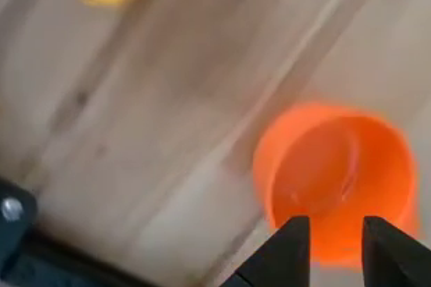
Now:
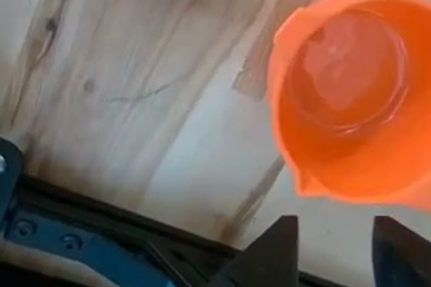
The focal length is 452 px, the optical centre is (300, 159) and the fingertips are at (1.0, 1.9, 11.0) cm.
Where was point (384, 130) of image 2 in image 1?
[338, 207]
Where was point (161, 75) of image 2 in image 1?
[163, 149]
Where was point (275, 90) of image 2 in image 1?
[274, 170]
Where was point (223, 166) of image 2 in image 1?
[202, 229]
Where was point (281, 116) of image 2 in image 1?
[272, 191]
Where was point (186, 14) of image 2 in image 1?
[193, 103]
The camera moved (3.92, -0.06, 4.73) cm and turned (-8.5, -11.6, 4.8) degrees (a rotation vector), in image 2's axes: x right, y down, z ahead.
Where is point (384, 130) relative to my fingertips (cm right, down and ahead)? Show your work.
In image 1: (338, 207)
Lens distortion: small
Without the rotation = (338, 207) rotated by (8.5, 11.6, -4.8) degrees = (434, 133)
Parallax in x = 434 − 384 = 50 px
Pixels from centre = 434 − 300 = 134 px
Depth = (focal length × move right − pixels from centre × move ahead) ÷ parallax = (452 × 3.92 − 134 × 4.73) ÷ 50 = (1771.84 − 633.82) ÷ 50 = 1138.02 ÷ 50 = 22.8 cm
Right of the camera = (x − centre x) × depth ÷ focal length = (384 − 300) × 22.8 ÷ 452 = 4.2 cm
Down from the camera = (y − centre y) × depth ÷ focal length = (130 − 159) × 22.8 ÷ 452 = -1.5 cm
From the fingertips = (right, down, depth) − fingertips = (4.2, -1.5, 22.8) − (1.0, 1.9, 11.0) = (3.2, -3.4, 11.8) cm
If I closed now, would that point be between the fingertips? no
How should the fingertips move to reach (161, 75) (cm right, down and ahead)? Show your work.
In image 1: (163, 149)
Lens distortion: small
Without the rotation = (163, 149) rotated by (8.5, 11.6, -4.8) degrees = (254, 90)
Parallax in x = 254 − 161 = 93 px
Pixels from centre = 254 − 300 = -46 px
Depth = (focal length × move right − pixels from centre × move ahead) ÷ parallax = (452 × 3.92 − (-46) × 4.73) ÷ 93 = (1771.84 − (-217.58)) ÷ 93 = 1989.42 ÷ 93 = 21.4 cm
Right of the camera = (x − centre x) × depth ÷ focal length = (161 − 300) × 21.4 ÷ 452 = -6.6 cm
Down from the camera = (y − centre y) × depth ÷ focal length = (75 − 159) × 21.4 ÷ 452 = -4.0 cm
From the fingertips = (right, down, depth) − fingertips = (-6.6, -4.0, 21.4) − (1.0, 1.9, 11.0) = (-7.6, -5.9, 10.4) cm
If I closed now, would that point be between the fingertips? no
